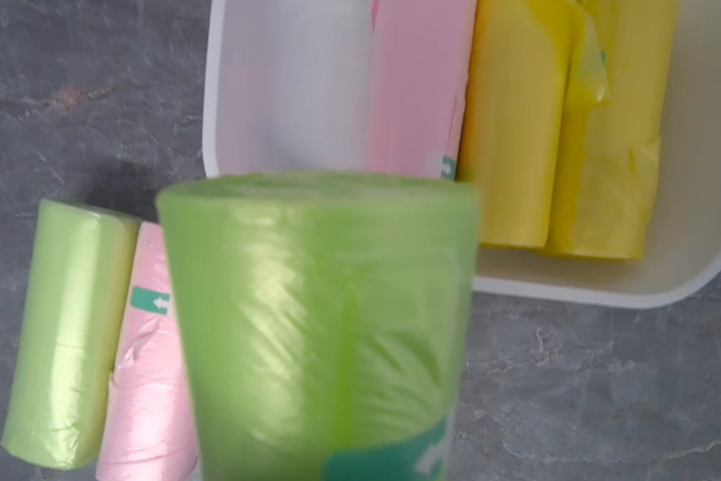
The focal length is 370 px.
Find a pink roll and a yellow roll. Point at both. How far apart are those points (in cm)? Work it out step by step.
Pink roll: at (423, 9), depth: about 17.6 cm
Yellow roll: at (610, 134), depth: about 17.9 cm
Gap across the image: about 10.7 cm
Depth gap = 17.9 - 17.6 = 0.3 cm
Straight-line distance = sqrt(gap across the image^2 + depth gap^2) = sqrt(10.7^2 + 0.3^2) = 10.7 cm
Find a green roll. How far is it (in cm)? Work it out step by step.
Pixel: (87, 238)
Edges: (44, 466), (91, 207)
Apparent size = sqrt((91 - 44)^2 + (466 - 207)^2) = 263 px
Actual size: about 12.6 cm
Distance = focal length * actual size / apparent size = 370 * 12.6 / 263 = 17.7 cm
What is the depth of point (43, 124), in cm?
21.5
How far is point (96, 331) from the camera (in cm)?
18.2
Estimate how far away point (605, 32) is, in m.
0.180
